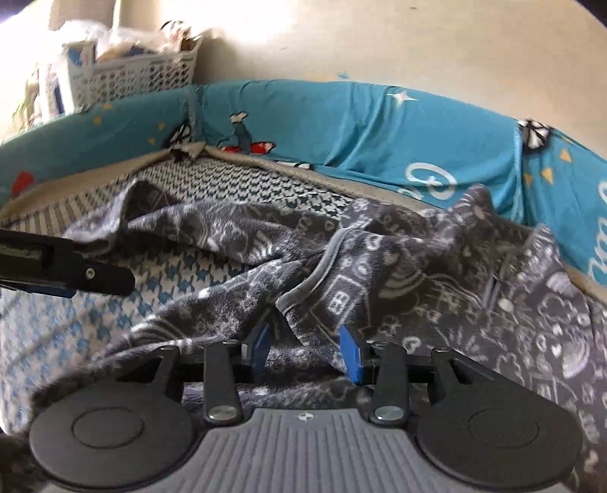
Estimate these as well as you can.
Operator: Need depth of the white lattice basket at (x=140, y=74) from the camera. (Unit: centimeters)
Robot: 49.2 centimetres
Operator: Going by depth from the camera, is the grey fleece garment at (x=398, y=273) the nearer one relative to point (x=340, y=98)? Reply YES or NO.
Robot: YES
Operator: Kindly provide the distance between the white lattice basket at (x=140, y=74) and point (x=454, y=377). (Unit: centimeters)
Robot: 79.2 centimetres
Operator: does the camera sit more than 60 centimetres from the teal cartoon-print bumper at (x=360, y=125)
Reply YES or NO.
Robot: NO
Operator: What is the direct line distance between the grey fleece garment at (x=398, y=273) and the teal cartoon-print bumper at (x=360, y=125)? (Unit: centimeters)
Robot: 29.7 centimetres
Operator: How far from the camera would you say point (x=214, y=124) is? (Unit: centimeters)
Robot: 56.8 centimetres
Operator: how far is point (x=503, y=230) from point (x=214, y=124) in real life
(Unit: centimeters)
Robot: 59.8 centimetres
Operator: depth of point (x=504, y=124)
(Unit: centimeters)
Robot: 27.8 centimetres
